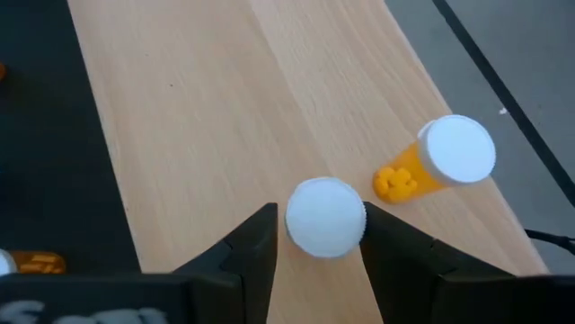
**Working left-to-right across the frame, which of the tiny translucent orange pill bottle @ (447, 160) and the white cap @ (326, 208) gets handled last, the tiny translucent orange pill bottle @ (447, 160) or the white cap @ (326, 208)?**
the tiny translucent orange pill bottle

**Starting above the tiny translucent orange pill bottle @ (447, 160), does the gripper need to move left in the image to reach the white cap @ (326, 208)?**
yes

